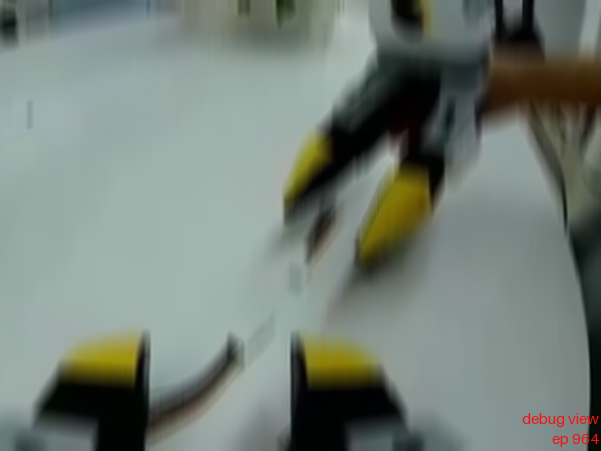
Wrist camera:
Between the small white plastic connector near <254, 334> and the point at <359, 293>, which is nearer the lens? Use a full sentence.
Of the point at <359, 293> and the small white plastic connector near <254, 334>, the camera is closer to the small white plastic connector near <254, 334>.
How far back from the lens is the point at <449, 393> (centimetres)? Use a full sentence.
Measured from the camera, the point at <449, 393> is 16.2 centimeters away.
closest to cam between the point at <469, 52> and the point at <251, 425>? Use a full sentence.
Between the point at <251, 425> and the point at <469, 52>, the nearer to the camera turns out to be the point at <251, 425>.
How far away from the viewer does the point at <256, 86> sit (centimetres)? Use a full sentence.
The point at <256, 86> lies at roughly 44.4 centimeters from the camera.
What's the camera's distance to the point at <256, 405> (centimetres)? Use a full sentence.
From the look of it, the point at <256, 405> is 14.4 centimeters from the camera.
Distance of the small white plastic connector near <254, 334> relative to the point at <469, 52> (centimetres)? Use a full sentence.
The estimated distance from the small white plastic connector near <254, 334> to the point at <469, 52> is 19.5 centimeters.
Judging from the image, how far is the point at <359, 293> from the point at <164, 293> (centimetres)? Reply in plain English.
Straight-line distance, the point at <359, 293> to the point at <164, 293>: 11.1 centimeters.
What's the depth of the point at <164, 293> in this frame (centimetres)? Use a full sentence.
Seen from the camera, the point at <164, 293> lies at a depth of 17.8 centimeters.
